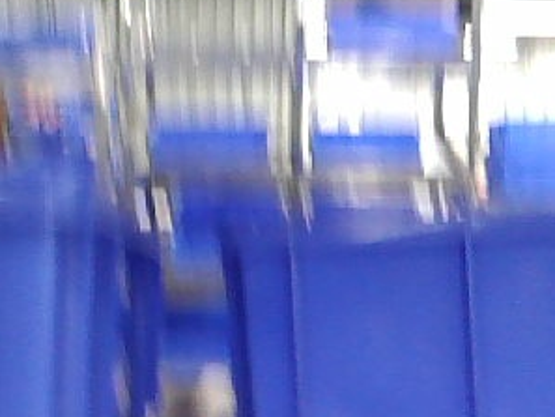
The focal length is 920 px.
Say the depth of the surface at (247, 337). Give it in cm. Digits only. 52
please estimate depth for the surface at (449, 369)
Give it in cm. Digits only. 52
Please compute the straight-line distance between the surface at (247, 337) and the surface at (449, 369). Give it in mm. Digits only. 115
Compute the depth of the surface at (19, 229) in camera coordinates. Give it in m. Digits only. 0.38
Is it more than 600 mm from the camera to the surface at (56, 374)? No
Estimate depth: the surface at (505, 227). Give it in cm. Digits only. 53
